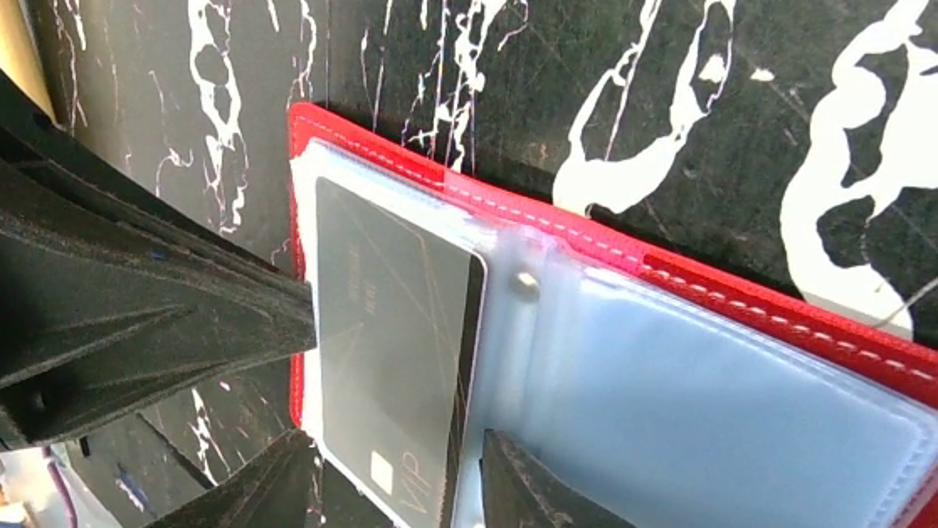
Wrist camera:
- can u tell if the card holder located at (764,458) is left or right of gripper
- right
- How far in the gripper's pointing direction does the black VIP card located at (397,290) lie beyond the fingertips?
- approx. 2.4 cm
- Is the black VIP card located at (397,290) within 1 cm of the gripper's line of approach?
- nope
